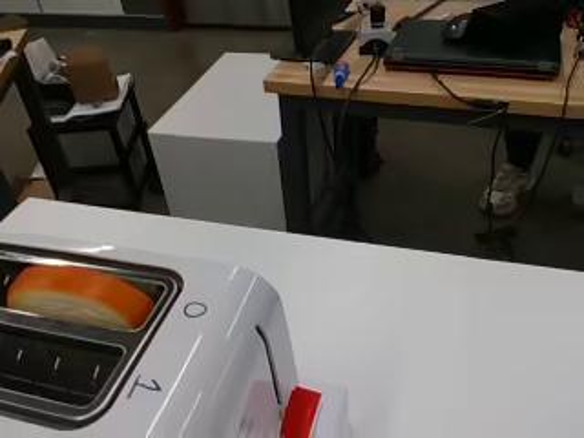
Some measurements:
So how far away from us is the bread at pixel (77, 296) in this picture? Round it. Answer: 33 centimeters
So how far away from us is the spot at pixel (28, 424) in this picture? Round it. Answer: 27 centimeters
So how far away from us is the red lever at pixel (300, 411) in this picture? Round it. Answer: 38 centimeters
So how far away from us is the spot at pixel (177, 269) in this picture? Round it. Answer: 35 centimeters
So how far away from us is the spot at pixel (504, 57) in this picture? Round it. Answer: 121 centimeters
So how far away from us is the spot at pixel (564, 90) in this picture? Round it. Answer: 117 centimeters
